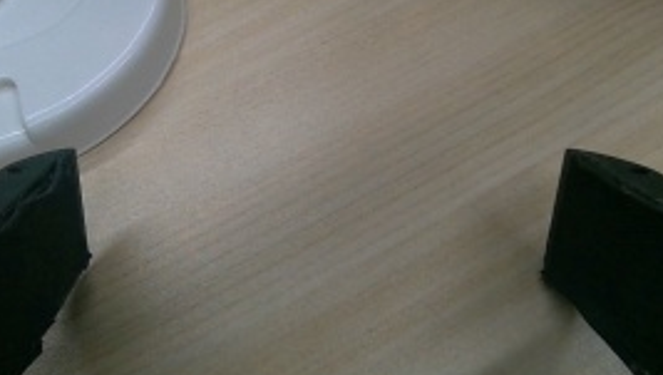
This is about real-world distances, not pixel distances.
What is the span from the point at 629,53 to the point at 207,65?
0.320 ft

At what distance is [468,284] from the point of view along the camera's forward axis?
10.6 centimetres

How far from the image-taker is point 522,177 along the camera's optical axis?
4.56 inches

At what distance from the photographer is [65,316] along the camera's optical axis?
0.316ft

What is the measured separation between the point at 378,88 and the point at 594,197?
54mm

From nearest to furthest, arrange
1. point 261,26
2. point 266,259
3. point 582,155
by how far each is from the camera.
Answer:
1. point 582,155
2. point 266,259
3. point 261,26

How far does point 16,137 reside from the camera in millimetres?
97

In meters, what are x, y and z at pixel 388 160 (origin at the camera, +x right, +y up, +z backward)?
(0.011, 0.006, -0.115)

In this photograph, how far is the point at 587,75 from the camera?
127 mm

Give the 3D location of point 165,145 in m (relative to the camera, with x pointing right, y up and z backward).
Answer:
(-0.036, 0.009, -0.112)

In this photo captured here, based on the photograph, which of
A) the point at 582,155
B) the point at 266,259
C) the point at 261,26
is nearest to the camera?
the point at 582,155

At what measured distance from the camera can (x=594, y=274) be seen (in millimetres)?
83

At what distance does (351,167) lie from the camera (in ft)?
0.37

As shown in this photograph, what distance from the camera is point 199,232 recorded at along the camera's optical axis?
0.10 meters

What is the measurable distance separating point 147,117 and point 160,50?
0.049ft

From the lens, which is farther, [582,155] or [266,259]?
[266,259]

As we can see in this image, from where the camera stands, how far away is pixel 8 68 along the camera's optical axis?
0.10 metres

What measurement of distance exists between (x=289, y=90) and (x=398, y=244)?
4.1cm

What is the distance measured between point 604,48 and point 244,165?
0.288 feet

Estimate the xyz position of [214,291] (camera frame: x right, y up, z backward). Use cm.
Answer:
(-2.2, -2.0, -10.1)

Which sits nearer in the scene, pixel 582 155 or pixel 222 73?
pixel 582 155

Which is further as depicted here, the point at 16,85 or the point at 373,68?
the point at 373,68
